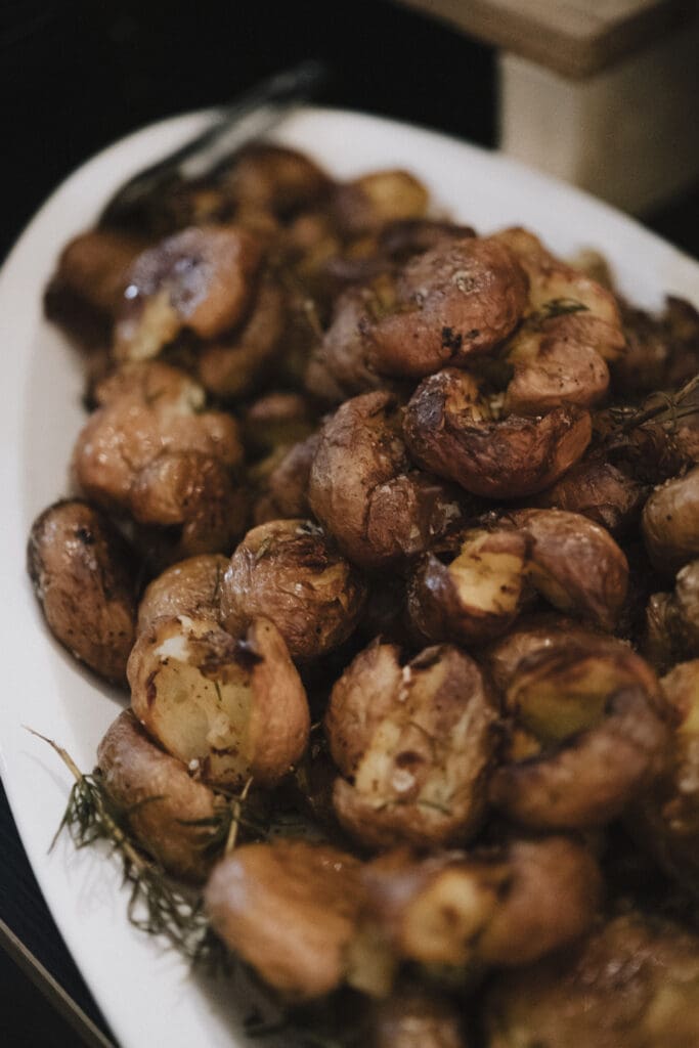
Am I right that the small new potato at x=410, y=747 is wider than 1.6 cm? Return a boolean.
true

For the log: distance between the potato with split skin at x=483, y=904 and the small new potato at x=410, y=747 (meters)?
Going straight from the potato with split skin at x=483, y=904 to the small new potato at x=410, y=747 covers 0.049 m.

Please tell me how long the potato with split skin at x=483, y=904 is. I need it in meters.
Based on the photo, the length of the potato with split skin at x=483, y=904 is estimated at 0.049 m.

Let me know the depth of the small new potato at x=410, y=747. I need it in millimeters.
The distance from the camera to the small new potato at x=410, y=747 is 356 mm.

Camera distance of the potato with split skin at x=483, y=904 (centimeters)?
In camera coordinates, the potato with split skin at x=483, y=904 has a depth of 31.8 cm.

